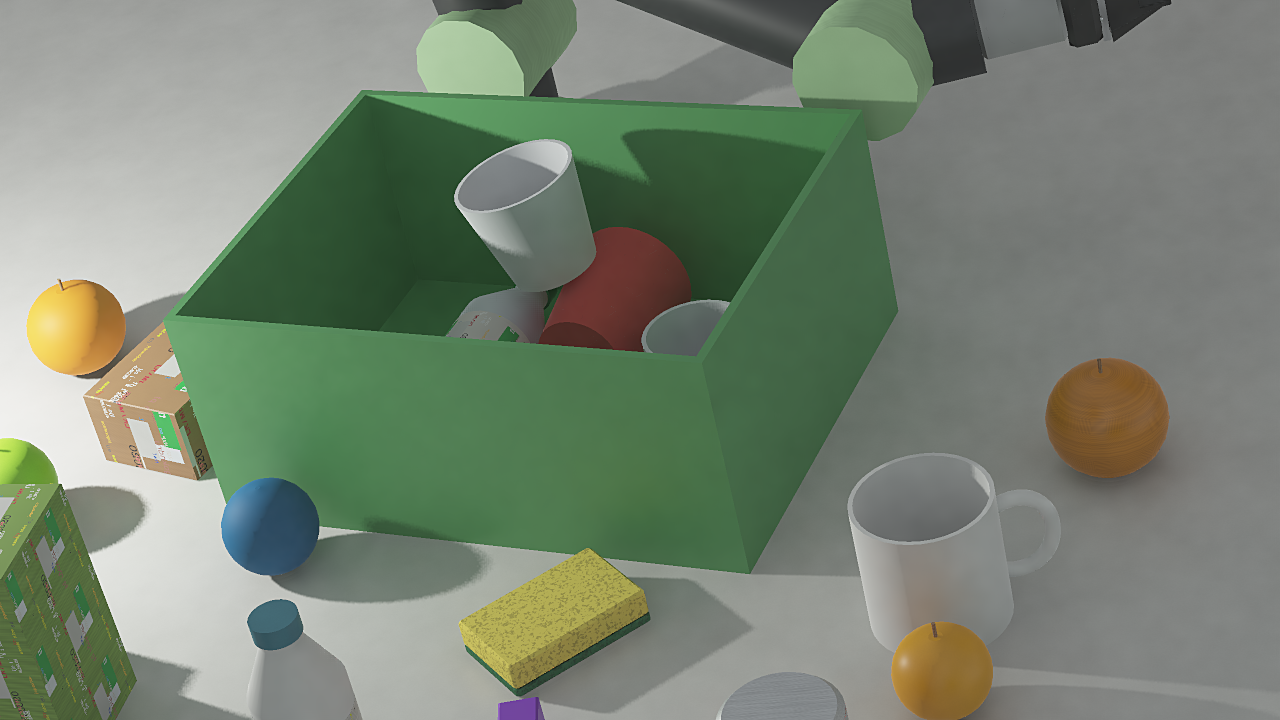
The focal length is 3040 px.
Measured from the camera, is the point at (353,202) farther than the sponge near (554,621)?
Yes.

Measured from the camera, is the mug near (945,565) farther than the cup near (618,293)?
No.

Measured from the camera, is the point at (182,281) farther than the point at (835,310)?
Yes.

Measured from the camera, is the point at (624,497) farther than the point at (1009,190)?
No.

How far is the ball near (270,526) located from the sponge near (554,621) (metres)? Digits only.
0.22

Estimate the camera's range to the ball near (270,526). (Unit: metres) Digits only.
2.04

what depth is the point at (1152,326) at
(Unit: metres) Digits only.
2.11

